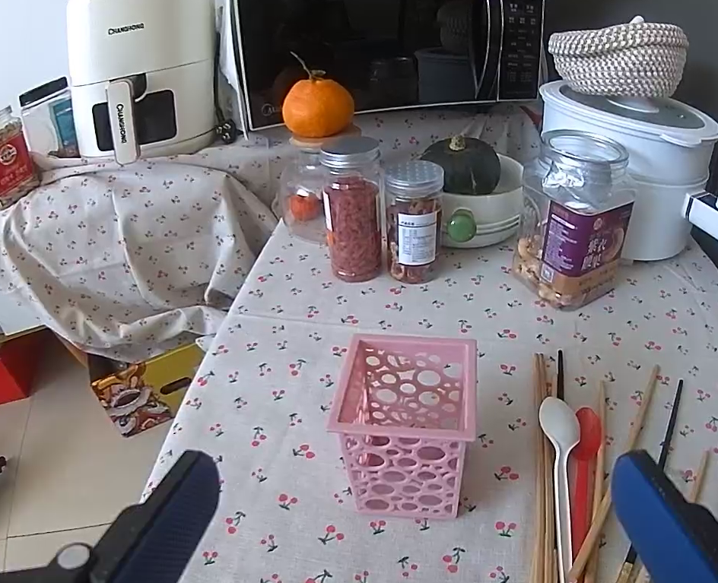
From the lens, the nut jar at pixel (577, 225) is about 379 mm away.
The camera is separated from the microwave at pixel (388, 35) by 567 mm.
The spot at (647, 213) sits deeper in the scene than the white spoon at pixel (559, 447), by 144 mm.
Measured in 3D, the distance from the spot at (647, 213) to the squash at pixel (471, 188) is 203 mm.
